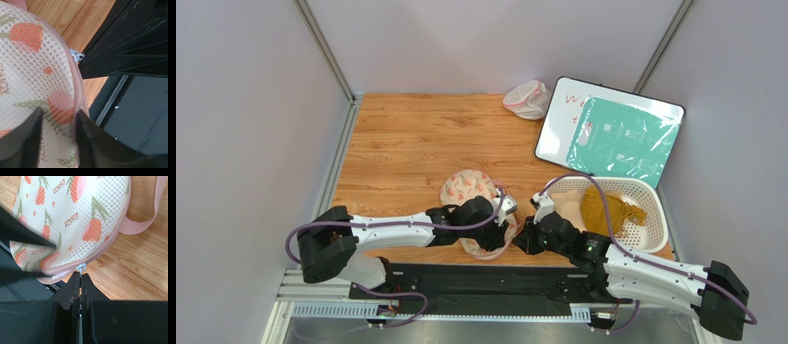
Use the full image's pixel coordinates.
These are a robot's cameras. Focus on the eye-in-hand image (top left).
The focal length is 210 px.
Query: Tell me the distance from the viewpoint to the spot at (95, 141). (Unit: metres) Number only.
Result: 0.090
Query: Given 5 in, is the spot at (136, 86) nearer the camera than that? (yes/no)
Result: no
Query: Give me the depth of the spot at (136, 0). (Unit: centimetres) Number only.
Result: 10.3
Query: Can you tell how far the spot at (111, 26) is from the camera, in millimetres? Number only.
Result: 119
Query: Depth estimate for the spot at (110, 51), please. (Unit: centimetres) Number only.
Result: 12.0
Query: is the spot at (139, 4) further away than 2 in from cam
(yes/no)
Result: yes
